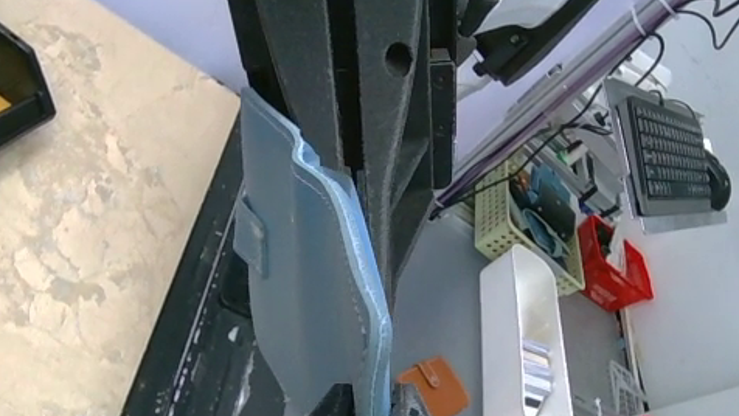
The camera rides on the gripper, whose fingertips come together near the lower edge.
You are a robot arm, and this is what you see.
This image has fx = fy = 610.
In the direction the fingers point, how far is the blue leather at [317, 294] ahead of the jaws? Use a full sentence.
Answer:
The remaining forward travel before the fingers are even with the blue leather at [317, 294] is 2.7 centimeters.
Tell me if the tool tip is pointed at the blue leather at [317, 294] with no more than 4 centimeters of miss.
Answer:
yes
